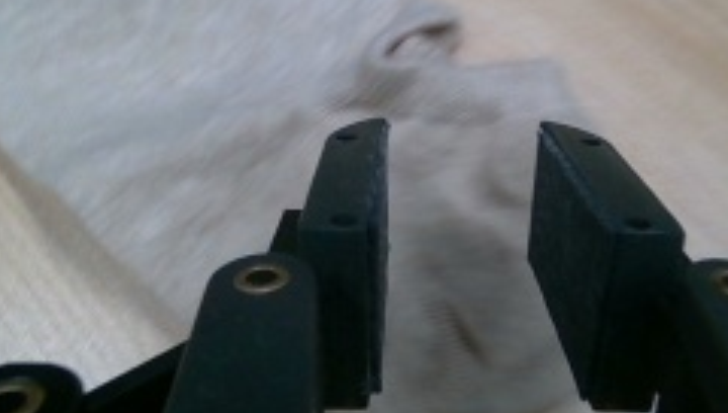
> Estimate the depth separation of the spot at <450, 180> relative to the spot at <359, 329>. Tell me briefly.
Roughly 1.6 in.
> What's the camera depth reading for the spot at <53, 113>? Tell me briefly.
Somewhere near 5.4 in.
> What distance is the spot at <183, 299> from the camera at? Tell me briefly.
The depth is 4.6 in.
